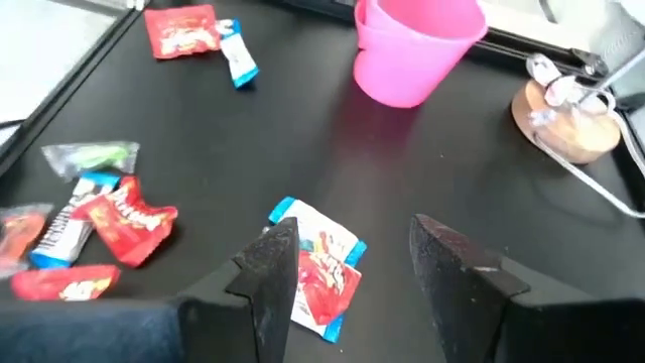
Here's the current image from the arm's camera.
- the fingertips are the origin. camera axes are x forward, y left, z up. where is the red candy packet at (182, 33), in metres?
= 0.311, 0.188, 0.207
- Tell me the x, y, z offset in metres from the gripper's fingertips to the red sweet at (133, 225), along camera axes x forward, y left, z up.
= 0.160, 0.165, -0.019
